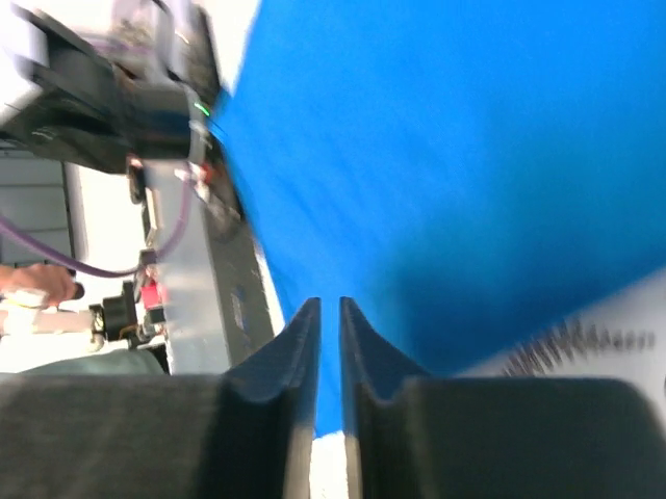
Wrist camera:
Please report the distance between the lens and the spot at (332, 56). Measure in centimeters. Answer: 18 centimeters
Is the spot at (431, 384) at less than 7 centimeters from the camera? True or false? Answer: true
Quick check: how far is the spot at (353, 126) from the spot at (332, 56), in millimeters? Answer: 36 millimeters
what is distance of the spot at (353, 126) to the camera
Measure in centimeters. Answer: 17 centimeters
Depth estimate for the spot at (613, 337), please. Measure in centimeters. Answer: 10 centimeters
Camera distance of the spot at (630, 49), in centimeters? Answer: 8 centimeters
